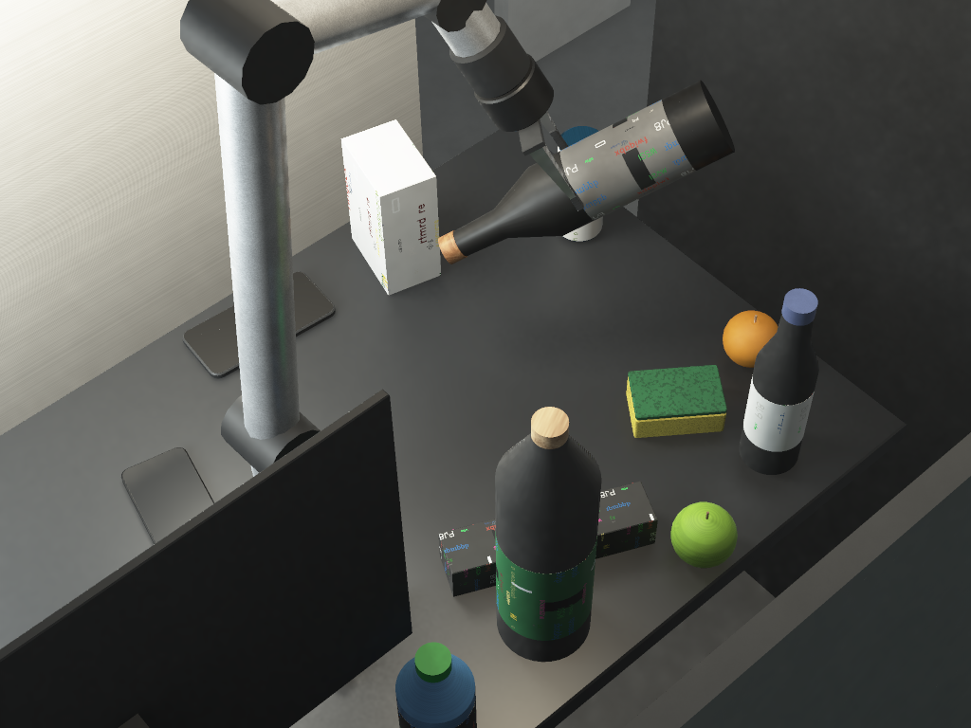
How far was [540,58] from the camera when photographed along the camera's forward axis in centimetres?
342.7

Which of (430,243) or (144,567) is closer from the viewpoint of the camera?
(144,567)

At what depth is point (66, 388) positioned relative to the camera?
6.507ft

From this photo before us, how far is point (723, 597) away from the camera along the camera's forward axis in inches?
102.59

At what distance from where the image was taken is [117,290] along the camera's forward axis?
1938mm

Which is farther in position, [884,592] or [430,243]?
[430,243]

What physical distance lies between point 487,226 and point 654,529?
33.9 centimetres

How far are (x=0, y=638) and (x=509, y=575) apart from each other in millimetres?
493

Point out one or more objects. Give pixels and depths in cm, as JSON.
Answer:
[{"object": "box", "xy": [393, 206], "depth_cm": 166.4}]

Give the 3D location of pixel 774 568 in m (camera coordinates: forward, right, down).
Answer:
(2.555, 0.458, 0.324)

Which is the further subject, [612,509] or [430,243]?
[430,243]

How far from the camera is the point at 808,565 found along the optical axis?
2.467 metres

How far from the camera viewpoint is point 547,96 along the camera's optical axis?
1.480 metres

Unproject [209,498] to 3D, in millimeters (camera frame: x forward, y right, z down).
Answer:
(1591, -273, 132)

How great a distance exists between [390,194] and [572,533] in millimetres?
484

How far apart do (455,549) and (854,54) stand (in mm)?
732

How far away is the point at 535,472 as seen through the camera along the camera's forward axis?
4.221 feet

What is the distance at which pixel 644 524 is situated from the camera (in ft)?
5.013
